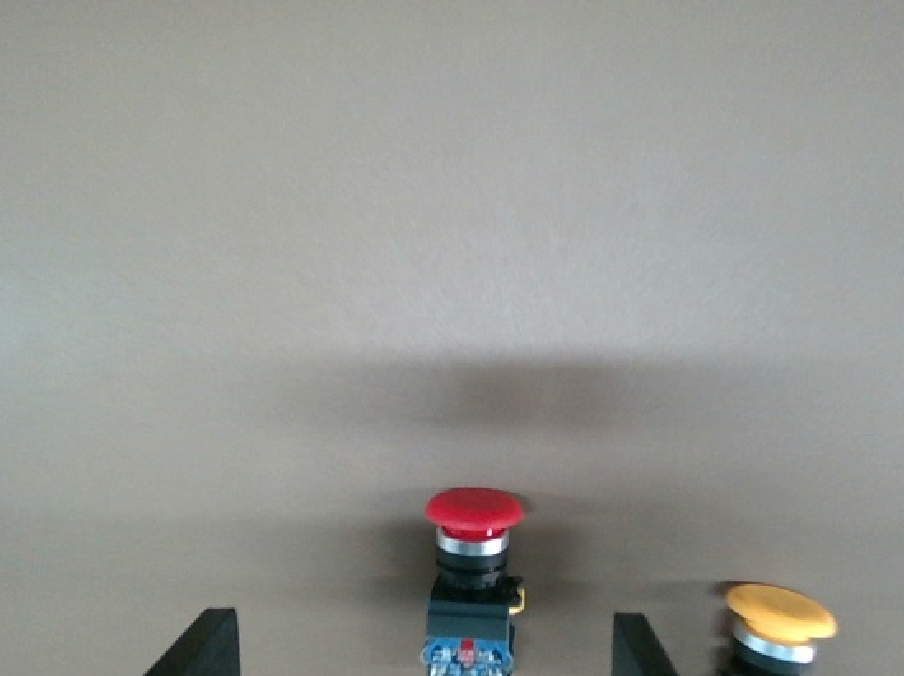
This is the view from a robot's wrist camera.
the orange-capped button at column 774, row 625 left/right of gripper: Right.
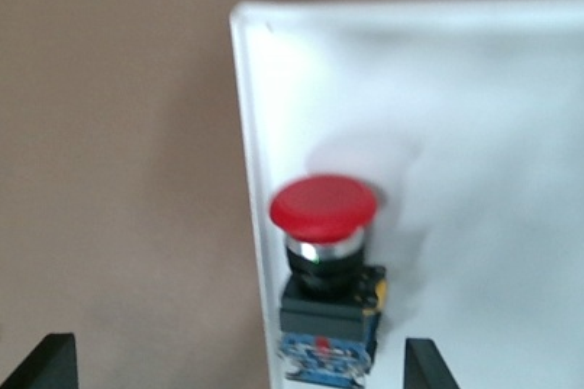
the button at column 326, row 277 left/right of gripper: Right.
